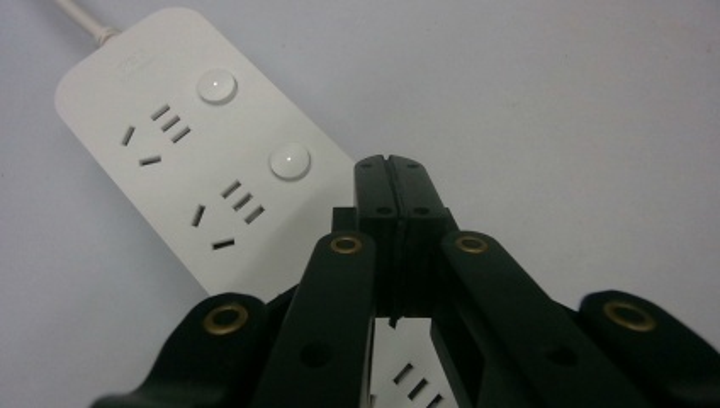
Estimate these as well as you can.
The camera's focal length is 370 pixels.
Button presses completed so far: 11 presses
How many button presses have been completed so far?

So far, 11 presses have been completed.

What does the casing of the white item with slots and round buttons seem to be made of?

Hard plastic

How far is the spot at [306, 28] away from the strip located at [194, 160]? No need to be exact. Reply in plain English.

Going straight from the spot at [306, 28] to the strip located at [194, 160] covers 4 inches.

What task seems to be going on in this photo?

A black gripper seems to be working over a power strip, perhaps to press one of its buttons.

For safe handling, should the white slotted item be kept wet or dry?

Dry

